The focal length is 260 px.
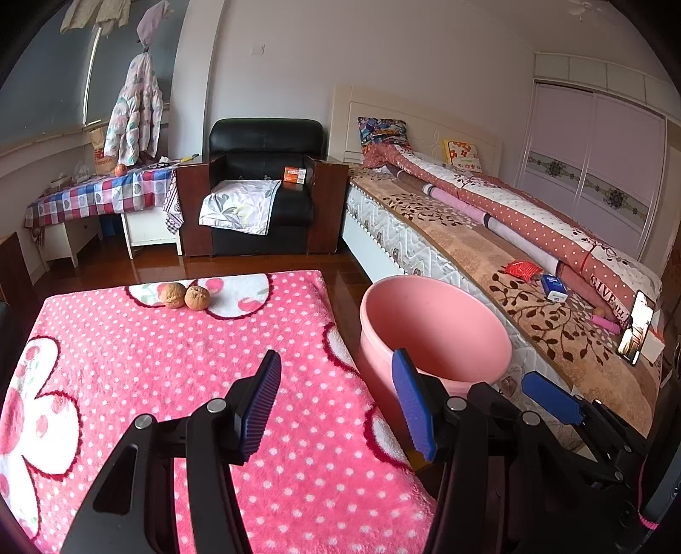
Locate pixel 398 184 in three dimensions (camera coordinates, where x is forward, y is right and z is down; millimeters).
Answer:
(1238, 303, -534)

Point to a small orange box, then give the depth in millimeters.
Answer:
(295, 175), 1532 millimeters

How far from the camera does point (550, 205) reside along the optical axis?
2.04 m

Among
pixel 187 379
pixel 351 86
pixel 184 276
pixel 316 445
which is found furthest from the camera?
pixel 351 86

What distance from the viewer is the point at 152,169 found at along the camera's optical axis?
1049 mm

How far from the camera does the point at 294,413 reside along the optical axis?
0.23m

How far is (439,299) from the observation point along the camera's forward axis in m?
0.43

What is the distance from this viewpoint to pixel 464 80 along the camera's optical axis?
1.60 meters

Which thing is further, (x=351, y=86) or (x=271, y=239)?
(x=351, y=86)

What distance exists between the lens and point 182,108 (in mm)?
1275

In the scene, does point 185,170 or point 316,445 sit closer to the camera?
point 316,445

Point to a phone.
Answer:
[636,328]

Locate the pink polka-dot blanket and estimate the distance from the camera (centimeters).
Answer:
(179, 384), 23.1 centimeters

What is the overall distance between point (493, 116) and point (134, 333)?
2979mm

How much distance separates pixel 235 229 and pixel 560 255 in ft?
4.46

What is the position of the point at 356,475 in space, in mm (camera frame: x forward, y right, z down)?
(182, 16, 157)

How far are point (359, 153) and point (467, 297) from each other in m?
1.70

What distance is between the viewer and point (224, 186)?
1306 millimetres

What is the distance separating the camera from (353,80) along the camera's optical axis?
153.3 centimetres

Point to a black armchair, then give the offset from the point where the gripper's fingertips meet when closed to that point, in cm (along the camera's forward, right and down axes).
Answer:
(264, 171), offset (141.6, -48.4, -80.7)

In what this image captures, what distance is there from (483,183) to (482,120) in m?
1.76

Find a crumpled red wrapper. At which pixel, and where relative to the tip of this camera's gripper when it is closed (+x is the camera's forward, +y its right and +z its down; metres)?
(522, 269), offset (0.381, 0.438, -0.081)
